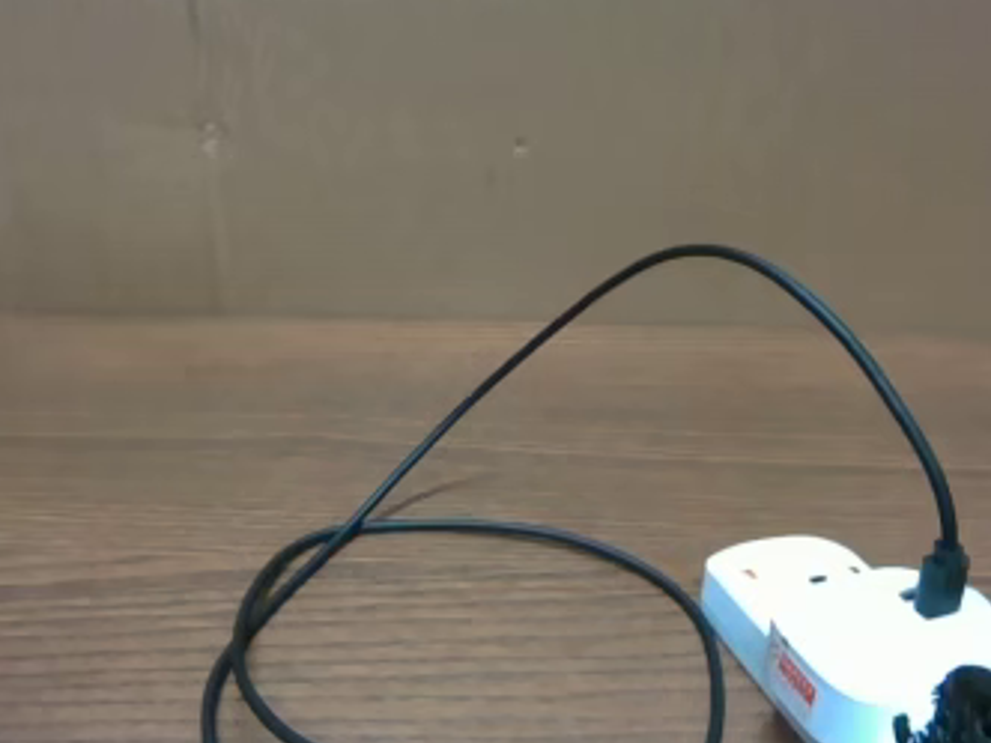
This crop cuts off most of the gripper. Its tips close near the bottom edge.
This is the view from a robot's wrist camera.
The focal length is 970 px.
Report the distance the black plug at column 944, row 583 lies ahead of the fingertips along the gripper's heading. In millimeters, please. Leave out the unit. 162
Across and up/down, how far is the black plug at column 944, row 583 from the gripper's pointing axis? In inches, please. right 5.6, down 4.3
